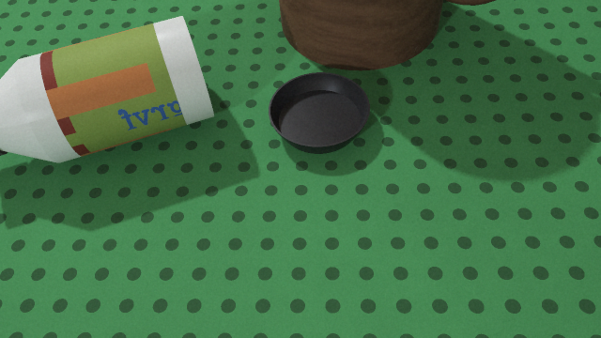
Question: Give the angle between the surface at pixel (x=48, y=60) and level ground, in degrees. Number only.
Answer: 5

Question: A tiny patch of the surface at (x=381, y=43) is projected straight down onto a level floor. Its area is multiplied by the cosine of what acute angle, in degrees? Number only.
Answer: 90

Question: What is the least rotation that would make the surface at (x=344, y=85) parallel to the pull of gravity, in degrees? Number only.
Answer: 22

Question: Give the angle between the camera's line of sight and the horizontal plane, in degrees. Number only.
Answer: 53

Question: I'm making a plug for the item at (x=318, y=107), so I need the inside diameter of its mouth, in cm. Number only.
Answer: 5

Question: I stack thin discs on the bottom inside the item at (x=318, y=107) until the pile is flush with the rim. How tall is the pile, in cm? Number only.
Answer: 1

